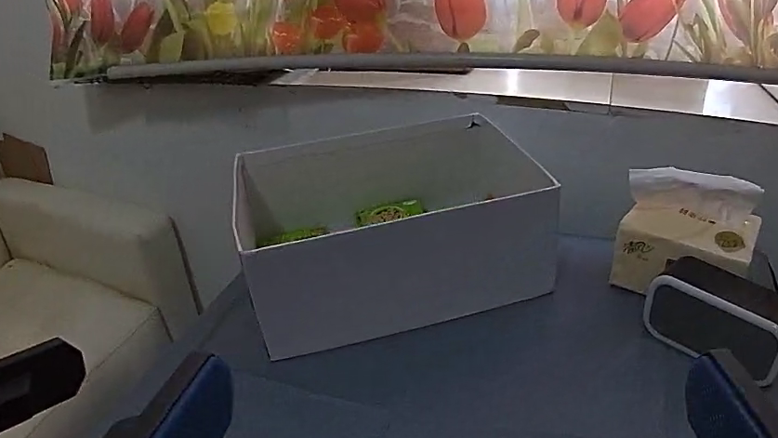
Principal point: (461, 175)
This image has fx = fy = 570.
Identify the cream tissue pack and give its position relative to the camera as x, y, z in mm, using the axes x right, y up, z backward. (222, -18, -518)
